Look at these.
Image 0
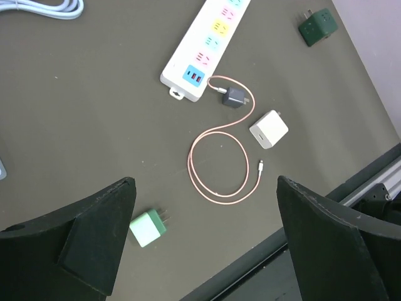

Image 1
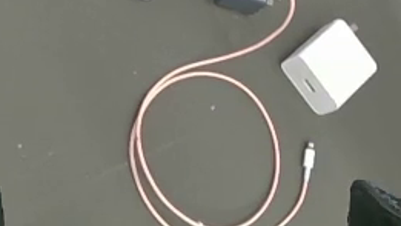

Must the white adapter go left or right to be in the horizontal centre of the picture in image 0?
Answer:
Left
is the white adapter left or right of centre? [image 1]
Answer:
Right
